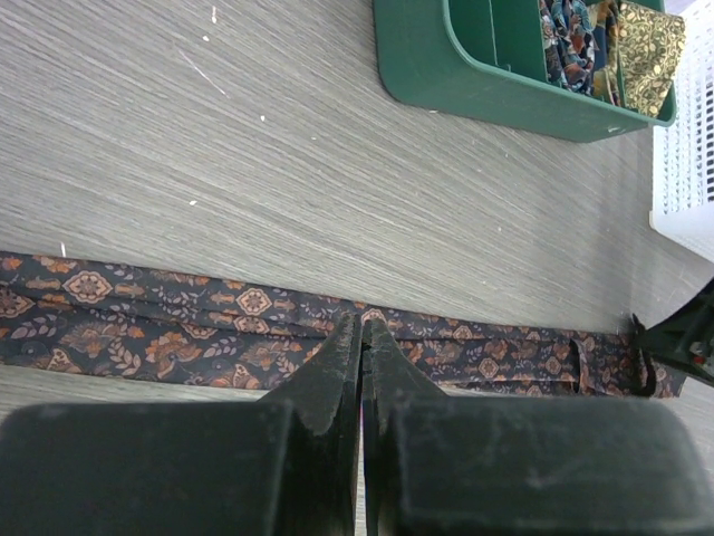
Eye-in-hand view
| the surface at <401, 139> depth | 36.5 cm |
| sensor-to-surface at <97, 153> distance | 25.2 cm |
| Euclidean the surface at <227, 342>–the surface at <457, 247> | 19.9 cm |
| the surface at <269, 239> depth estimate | 29.9 cm |
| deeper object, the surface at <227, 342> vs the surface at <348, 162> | The surface at <348, 162> |
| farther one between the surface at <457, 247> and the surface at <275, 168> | The surface at <457, 247> |
